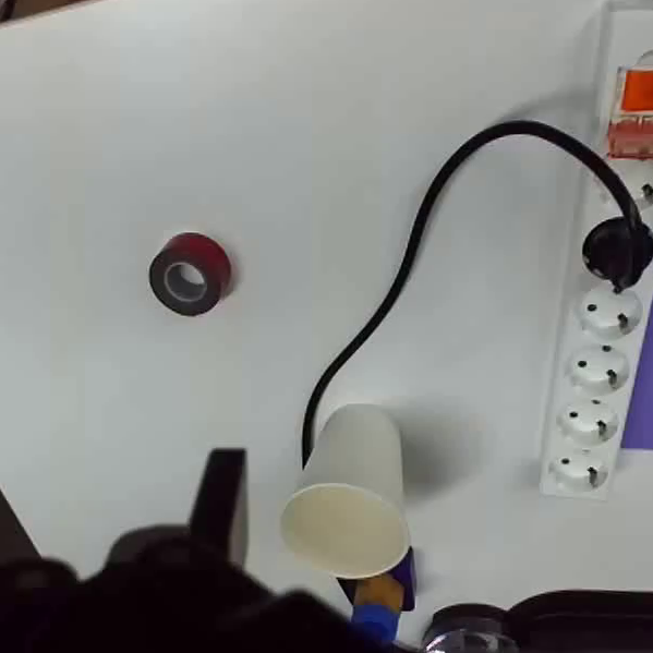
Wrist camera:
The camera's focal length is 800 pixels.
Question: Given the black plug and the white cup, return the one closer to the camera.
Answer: The black plug

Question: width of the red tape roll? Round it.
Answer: 6 cm

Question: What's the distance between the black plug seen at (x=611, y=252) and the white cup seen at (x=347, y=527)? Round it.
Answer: 24 cm

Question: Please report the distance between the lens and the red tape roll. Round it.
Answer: 54 cm

